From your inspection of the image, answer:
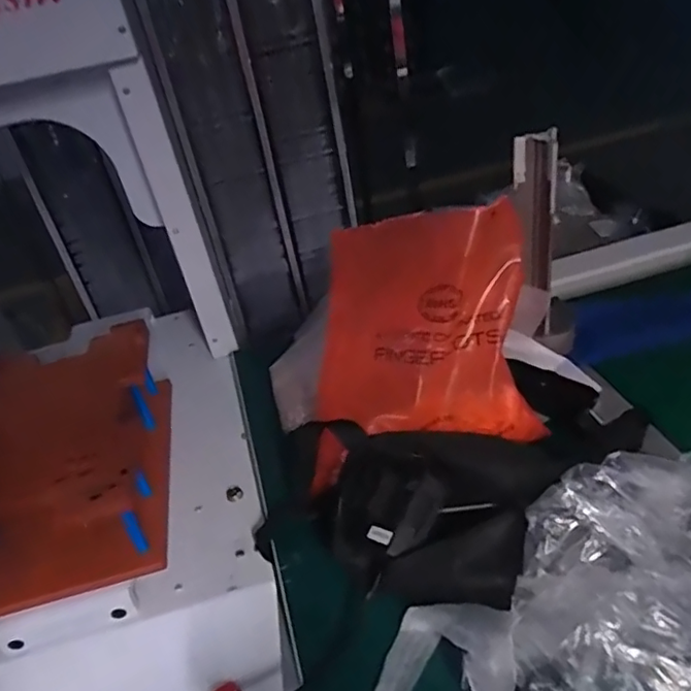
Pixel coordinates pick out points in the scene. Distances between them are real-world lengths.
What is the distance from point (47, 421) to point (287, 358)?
0.897 ft

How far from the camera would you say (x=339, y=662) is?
46.5cm

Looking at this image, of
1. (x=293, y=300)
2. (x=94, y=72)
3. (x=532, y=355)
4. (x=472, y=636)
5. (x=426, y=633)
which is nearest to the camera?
(x=472, y=636)

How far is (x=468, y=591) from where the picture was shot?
0.47m

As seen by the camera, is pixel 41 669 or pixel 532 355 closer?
pixel 41 669

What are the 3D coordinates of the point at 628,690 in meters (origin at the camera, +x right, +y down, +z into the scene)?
(0.176, 0.214, 0.382)

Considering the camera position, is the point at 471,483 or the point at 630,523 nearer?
the point at 630,523

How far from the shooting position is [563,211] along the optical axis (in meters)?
1.26

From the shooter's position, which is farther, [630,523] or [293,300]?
[293,300]

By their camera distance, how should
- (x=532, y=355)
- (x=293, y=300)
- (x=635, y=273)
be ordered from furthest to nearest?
(x=293, y=300) → (x=635, y=273) → (x=532, y=355)

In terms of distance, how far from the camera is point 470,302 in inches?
21.23

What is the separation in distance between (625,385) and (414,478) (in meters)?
0.32

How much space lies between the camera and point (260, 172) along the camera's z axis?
1.31 meters

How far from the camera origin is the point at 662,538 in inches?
17.01

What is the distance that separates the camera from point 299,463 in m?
0.63

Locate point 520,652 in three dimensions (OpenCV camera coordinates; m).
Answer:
(0.124, 0.217, 0.435)

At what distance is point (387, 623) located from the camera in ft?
1.57

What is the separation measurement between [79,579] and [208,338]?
1.208ft

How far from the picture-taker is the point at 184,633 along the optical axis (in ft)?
1.78

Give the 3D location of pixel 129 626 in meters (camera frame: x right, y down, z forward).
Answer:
(-0.190, 0.247, 0.539)

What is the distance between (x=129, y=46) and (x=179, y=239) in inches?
8.71

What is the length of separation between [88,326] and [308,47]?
2.420ft

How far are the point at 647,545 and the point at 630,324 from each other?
1.194 ft
